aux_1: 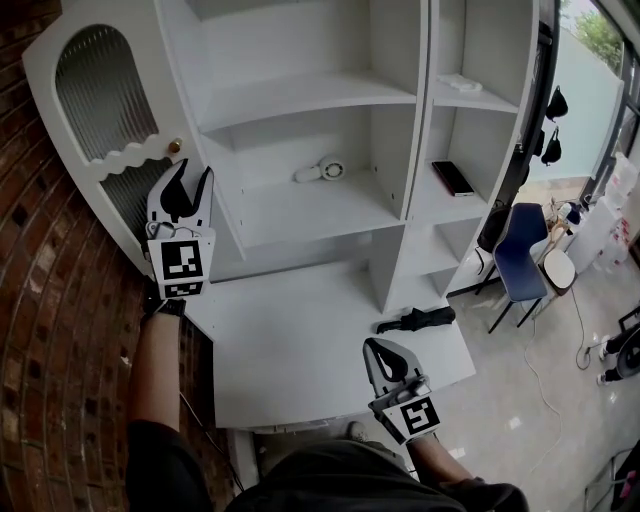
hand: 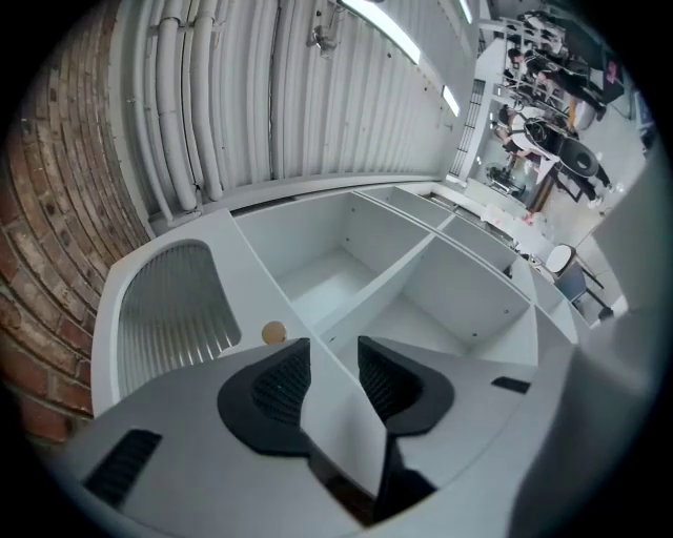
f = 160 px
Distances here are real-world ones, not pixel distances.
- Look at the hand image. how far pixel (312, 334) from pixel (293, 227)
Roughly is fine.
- 36 cm
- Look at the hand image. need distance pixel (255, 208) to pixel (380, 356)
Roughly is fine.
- 127 cm
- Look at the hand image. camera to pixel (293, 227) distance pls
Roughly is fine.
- 45 cm
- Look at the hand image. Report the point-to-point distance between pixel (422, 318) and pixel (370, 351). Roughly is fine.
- 45 cm
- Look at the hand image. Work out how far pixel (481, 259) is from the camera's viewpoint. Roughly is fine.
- 31 cm
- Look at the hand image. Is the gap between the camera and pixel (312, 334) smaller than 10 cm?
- No
